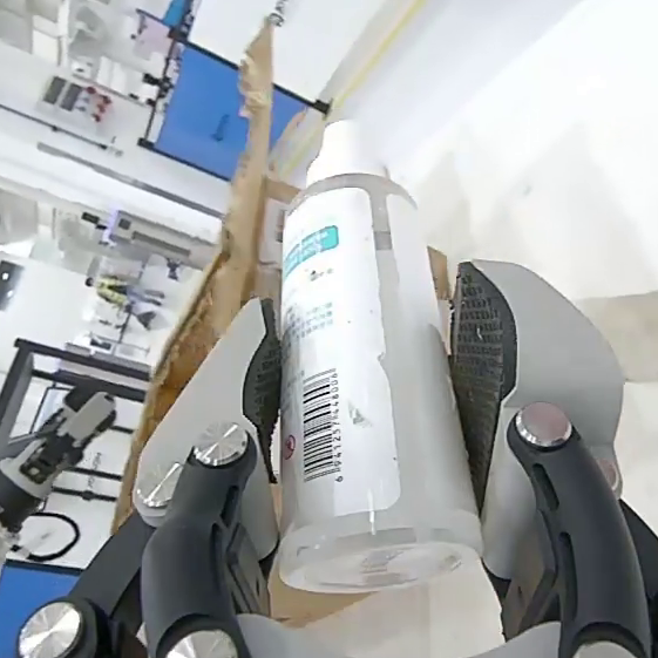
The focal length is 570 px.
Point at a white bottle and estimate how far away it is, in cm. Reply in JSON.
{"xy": [380, 509], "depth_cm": 9.2}
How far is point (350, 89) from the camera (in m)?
3.883
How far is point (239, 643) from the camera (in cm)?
6.2
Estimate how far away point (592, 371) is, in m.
0.089
